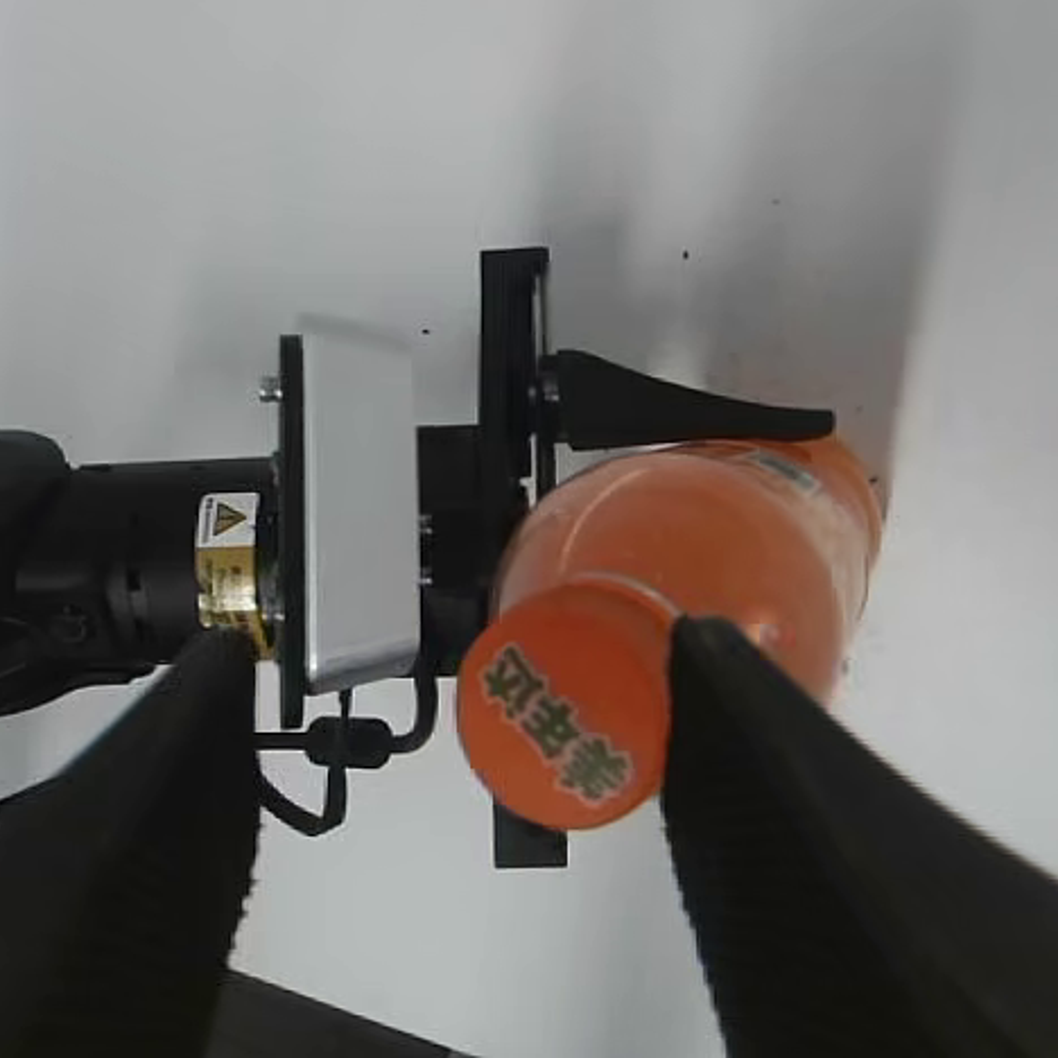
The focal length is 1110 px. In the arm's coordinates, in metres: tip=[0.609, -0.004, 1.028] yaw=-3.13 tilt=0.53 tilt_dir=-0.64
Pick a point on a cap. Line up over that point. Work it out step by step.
Cap: at (568, 697)
Going straight down, the gripper lands at: (539, 654)
Gap right in the picture ≈ 0.004 m
Gap up in the picture ≈ -0.004 m
Picture right, in the arm's axes = (cos(yaw), sin(yaw)) = (cos(-3.13), sin(-3.13)) = (-1.000, -0.012)
Picture up, in the arm's axes = (-sin(yaw), cos(yaw)) = (0.012, -1.000)
Move = gap right × picture right + gap up × picture up = 0.004 × (-1.000, -0.012) + (-0.004) × (0.012, -1.000) = (-0.004, 0.004) m
New position = tip + move = (0.609, -0.004) + (-0.004, 0.004) = (0.605, 0.000) m
Distance to move = √((-0.004)² + 0.004²) = 0.006 m
Lined up to begin with (within 0.02 m)? 0.006 < 0.02, so yes
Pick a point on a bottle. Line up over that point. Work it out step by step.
Bottle: at (744, 539)
Going straight down, the gripper lands at: (539, 654)
Gap right in the picture ≈ 0.019 m
Gap up in the picture ≈ 0.010 m
Picture right, in the arm's axes = (cos(yaw), sin(yaw)) = (cos(-3.13), sin(-3.13)) = (-1.000, -0.012)
Picture up, in the arm's axes = (-sin(yaw), cos(yaw)) = (0.012, -1.000)
Move = gap right × picture right + gap up × picture up = 0.019 × (-1.000, -0.012) + 0.010 × (0.012, -1.000) = (-0.019, -0.010) m
New position = tip + move = (0.609, -0.004) + (-0.019, -0.010) = (0.590, -0.014) m
Distance to move = √((-0.019)² + (-0.010)²) = 0.021 m
Lined up to begin with (within 0.02 m)? 0.021 ≥ 0.02, so no
